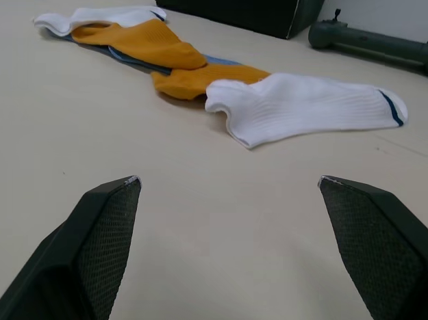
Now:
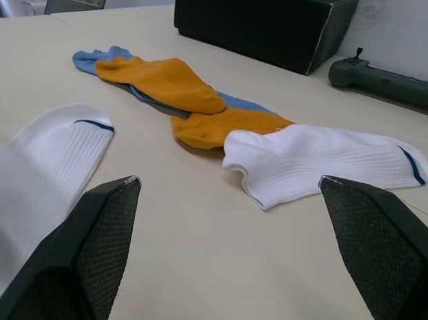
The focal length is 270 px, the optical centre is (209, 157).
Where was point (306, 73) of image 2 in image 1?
[286, 37]
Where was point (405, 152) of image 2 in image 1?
[383, 94]
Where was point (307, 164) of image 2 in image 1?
[290, 109]
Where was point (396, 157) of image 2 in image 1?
[375, 99]
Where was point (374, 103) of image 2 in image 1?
[353, 62]
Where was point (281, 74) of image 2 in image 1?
[261, 39]
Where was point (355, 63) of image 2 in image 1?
[333, 23]
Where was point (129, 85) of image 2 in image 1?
[107, 47]
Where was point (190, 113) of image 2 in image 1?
[170, 69]
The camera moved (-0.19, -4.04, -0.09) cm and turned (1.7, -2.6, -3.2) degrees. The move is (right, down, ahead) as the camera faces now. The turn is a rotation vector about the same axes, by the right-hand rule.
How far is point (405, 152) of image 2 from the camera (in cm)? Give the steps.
Same point in image 1: (383, 94)
Lens distortion: small
Without the rotation = (383, 94) rotated by (-1.7, 2.6, 3.2) degrees = (403, 111)
Disparity in y = 111 - 152 = -41 px
Pixels from centre = 111 - 157 = -46 px
Depth = (focal length · move down - pixels from centre · move ahead) / disparity = (270 · (-4.04) - (-46) · (-0.09)) / (-41) = (-1090.8 - 4.14) / (-41) = -1094.94 / (-41) = 26.7 cm
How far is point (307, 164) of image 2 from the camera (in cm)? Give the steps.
Same point in image 1: (290, 109)
Lens distortion: small
Without the rotation = (290, 109) rotated by (-1.7, 2.6, 3.2) degrees = (306, 122)
Disparity in y = 122 - 164 = -42 px
Pixels from centre = 122 - 157 = -35 px
Depth = (focal length · move down - pixels from centre · move ahead) / disparity = (270 · (-4.04) - (-35) · (-0.09)) / (-42) = (-1090.8 - 3.15) / (-42) = -1093.95 / (-42) = 26.0 cm
